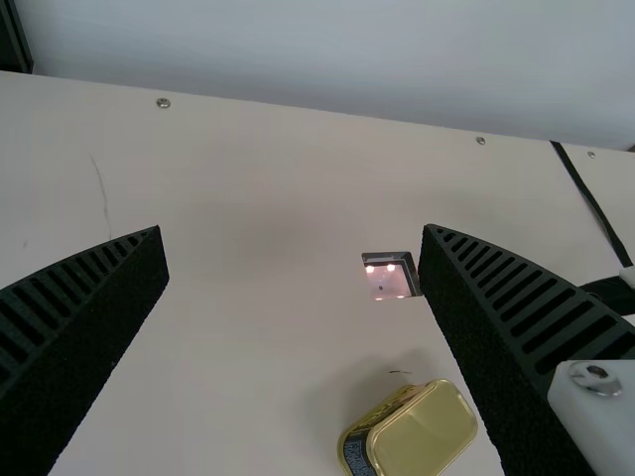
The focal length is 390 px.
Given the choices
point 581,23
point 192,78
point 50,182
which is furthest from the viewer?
point 581,23

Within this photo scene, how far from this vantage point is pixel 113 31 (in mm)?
394

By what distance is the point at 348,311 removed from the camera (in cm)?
36.6

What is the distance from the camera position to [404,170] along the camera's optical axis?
49.2 centimetres

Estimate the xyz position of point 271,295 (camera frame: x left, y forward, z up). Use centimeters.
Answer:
(4.1, 34.7, -5.6)

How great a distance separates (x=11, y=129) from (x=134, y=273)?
1.085 feet

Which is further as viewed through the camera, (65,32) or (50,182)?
(65,32)

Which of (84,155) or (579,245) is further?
(579,245)

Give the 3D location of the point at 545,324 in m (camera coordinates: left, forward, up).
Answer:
(-0.046, 0.078, -0.019)

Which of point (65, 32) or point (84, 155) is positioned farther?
point (65, 32)

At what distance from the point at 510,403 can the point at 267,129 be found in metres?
0.410

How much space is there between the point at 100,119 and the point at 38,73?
0.365ft

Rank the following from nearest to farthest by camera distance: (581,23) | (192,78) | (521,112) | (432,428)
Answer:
(432,428), (192,78), (581,23), (521,112)

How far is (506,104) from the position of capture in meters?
0.615

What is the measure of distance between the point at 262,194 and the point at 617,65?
590mm

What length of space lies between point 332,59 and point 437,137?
0.185 metres

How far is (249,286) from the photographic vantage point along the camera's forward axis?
0.344m

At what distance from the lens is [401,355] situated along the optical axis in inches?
14.25

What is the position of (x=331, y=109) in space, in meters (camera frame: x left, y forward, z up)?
(-0.020, 0.546, 0.173)

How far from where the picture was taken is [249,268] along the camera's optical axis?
352mm

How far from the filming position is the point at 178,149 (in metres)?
0.389

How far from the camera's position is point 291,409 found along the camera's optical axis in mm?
305

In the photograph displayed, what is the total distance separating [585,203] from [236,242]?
0.551 m
